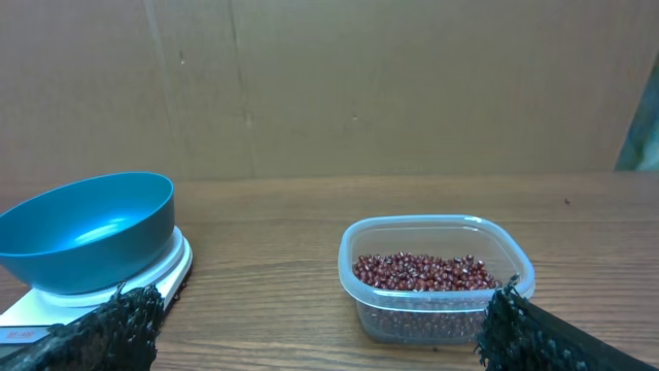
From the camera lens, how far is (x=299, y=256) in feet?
1.38

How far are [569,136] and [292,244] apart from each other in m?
0.52

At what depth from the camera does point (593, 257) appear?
38.9cm

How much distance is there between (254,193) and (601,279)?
1.606 ft

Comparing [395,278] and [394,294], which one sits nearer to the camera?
[394,294]

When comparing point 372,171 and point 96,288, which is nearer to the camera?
point 96,288

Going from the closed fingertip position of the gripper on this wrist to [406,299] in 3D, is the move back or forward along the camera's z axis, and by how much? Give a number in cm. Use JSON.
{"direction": "forward", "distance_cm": 15.5}

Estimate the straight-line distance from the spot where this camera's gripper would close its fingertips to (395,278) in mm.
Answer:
227

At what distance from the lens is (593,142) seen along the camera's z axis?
0.58 meters

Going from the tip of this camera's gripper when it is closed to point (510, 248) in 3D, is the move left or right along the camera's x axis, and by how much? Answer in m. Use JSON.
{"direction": "right", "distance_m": 0.165}

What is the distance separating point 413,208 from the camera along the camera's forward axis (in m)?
0.51

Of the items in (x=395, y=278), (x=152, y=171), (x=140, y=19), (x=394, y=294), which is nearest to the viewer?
(x=394, y=294)

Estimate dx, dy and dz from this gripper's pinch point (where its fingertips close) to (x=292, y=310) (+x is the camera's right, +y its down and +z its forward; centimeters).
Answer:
(-3.4, 9.4, 24.3)

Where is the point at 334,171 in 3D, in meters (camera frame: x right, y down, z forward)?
(0.014, -0.023, 0.633)

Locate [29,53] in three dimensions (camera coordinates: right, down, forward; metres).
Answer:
(-0.515, -0.226, 0.574)

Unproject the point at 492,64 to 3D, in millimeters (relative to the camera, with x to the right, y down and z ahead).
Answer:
(268, -193, 537)

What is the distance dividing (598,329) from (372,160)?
399 mm

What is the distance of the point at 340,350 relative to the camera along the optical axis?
0.29m

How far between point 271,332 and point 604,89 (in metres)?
0.63

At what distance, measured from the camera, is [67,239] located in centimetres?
38.5

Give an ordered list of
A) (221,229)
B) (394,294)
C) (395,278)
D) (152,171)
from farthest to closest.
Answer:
(152,171), (221,229), (395,278), (394,294)

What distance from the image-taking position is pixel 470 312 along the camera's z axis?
24.7 centimetres

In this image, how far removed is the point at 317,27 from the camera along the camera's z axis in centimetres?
52.9

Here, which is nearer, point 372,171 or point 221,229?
point 221,229

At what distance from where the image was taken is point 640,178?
0.56 m

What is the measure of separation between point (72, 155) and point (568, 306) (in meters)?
0.83

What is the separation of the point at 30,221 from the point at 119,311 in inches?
15.44
